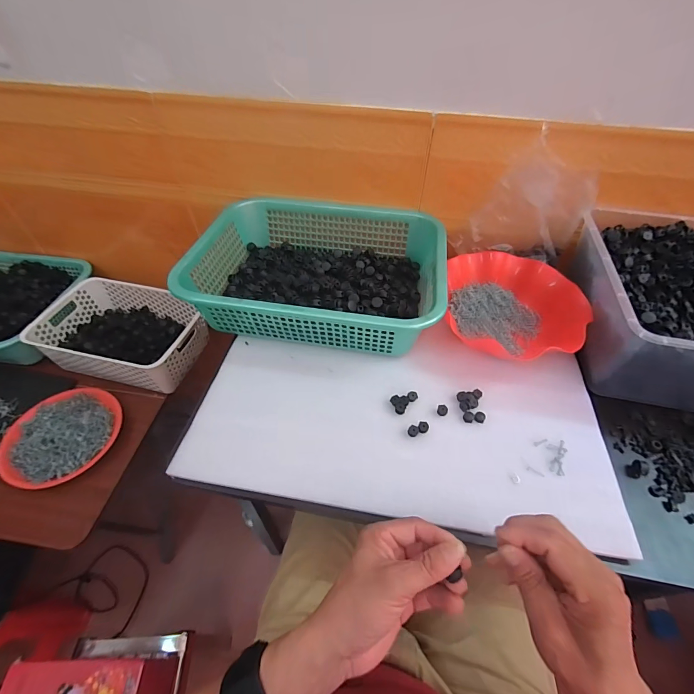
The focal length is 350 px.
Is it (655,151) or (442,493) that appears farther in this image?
(655,151)

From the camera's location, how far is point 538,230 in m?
0.555

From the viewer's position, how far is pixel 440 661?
40.6cm

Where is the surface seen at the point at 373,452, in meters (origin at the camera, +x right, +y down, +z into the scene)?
(0.034, 0.133, 0.444)

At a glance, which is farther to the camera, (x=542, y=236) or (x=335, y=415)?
(x=542, y=236)

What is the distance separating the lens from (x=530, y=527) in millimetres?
278

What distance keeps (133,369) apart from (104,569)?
677mm

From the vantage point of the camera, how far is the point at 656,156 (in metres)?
0.515

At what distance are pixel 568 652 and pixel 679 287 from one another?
1.688ft

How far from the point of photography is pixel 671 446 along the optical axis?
1.463 ft

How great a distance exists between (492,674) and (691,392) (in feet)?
1.400

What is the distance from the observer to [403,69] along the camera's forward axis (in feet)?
2.238

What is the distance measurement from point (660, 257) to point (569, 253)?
0.123 m

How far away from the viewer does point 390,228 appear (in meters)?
0.647

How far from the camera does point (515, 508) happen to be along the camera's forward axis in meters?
0.399

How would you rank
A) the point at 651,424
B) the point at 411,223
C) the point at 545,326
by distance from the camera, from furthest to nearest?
the point at 411,223
the point at 545,326
the point at 651,424

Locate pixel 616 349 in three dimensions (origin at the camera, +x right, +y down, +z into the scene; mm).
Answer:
(340, 4, 443)

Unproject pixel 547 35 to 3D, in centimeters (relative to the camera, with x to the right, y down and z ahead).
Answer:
(33.2, -51.6, 58.2)

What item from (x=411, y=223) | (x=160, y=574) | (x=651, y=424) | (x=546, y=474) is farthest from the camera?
(x=160, y=574)

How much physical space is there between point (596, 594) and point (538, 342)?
0.376 meters

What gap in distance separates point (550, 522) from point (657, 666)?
3.561ft

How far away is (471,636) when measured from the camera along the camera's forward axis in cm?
40.8

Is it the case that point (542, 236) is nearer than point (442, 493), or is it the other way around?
point (442, 493)
